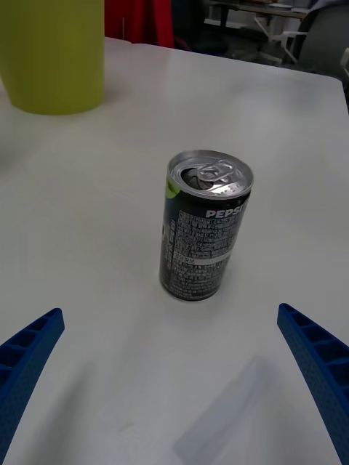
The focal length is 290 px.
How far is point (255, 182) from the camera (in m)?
0.359
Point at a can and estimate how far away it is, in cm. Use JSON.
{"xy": [206, 226], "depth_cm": 16.6}
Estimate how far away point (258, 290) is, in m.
0.237
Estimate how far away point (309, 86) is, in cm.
67.5
